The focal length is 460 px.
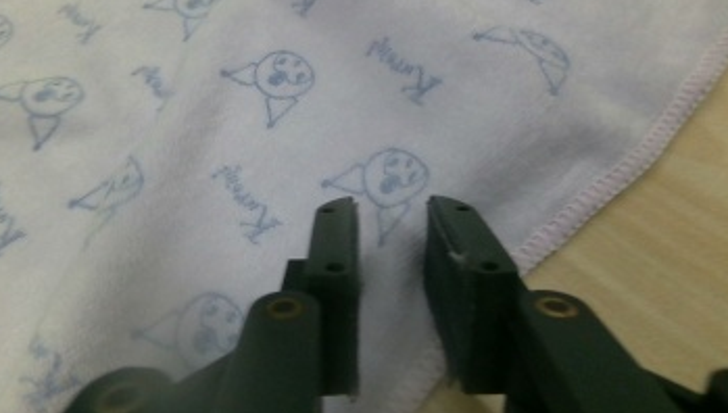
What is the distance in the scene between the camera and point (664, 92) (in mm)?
144

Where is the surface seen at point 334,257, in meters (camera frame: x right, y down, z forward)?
(-0.005, 0.009, 0.083)

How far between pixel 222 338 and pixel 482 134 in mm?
95

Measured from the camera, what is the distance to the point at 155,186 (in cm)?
14.8

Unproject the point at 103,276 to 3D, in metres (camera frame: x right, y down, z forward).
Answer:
(-0.075, 0.020, 0.128)

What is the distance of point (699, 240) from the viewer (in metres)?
0.131

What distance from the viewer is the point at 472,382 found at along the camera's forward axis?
8.0 cm

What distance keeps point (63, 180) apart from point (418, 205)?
0.419 ft

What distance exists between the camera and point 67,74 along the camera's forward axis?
178 millimetres

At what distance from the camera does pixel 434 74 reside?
0.157m

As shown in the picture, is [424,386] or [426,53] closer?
[424,386]

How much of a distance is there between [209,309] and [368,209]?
5.3cm

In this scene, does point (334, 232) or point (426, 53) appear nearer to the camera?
point (334, 232)

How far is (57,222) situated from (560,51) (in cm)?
18.1

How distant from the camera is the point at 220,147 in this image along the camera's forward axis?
15.7 cm

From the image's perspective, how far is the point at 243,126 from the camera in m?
0.160

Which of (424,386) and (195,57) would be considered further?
(195,57)
